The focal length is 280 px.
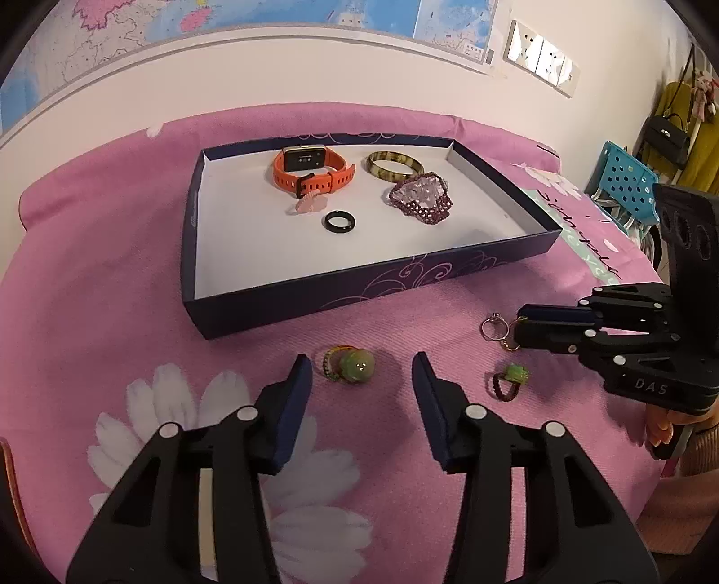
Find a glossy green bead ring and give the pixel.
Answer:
(351,365)

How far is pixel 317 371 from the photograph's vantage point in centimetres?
12.8

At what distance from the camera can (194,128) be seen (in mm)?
242

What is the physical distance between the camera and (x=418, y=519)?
87 mm

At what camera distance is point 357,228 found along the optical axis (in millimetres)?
200

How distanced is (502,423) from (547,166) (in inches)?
25.96

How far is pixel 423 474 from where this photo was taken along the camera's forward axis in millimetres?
102

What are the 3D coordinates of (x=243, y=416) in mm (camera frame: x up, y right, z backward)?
(-39, -37, -74)

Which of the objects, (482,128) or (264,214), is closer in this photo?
(264,214)

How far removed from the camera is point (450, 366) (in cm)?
14.0

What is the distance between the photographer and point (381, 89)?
12.15 inches

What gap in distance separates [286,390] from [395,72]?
0.399 metres

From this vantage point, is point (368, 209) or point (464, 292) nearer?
point (464, 292)

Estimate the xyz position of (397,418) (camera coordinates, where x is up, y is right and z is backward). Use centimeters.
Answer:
(-6.0, 1.7, -11.9)

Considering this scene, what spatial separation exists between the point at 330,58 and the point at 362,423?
37.9 centimetres

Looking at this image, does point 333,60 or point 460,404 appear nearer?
point 460,404

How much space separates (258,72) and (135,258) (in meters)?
0.257

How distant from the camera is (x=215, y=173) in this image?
0.727ft
